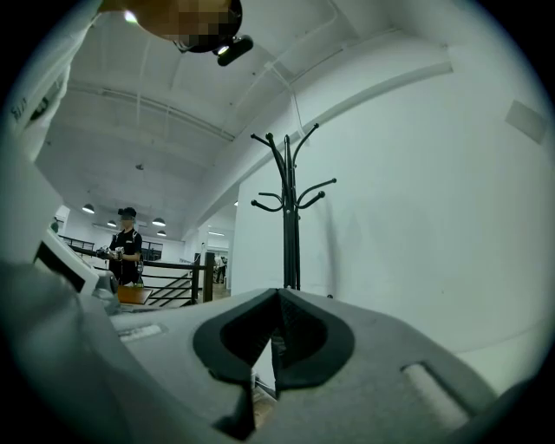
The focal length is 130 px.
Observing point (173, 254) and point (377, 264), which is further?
point (173, 254)

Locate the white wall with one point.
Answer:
(416,218)

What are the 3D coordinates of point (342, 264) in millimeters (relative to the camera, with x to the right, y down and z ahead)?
(309, 212, 580)

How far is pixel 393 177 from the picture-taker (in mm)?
477

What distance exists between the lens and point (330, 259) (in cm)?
62.8

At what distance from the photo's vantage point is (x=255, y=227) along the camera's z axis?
3.897 ft

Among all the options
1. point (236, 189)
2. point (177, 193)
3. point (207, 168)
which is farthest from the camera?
point (177, 193)

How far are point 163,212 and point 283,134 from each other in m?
7.620

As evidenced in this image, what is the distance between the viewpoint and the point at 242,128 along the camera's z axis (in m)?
2.131

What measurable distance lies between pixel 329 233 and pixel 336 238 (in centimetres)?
4.6

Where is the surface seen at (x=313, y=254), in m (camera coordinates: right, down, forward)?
(0.197, 0.187, 0.707)

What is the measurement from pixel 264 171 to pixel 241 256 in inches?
35.55

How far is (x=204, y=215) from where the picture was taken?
301.5 centimetres

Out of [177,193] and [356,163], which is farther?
[177,193]

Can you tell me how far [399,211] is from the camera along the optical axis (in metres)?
0.441

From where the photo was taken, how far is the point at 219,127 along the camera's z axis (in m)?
2.091

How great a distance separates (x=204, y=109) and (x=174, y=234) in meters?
6.264

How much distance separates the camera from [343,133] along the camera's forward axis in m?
0.712
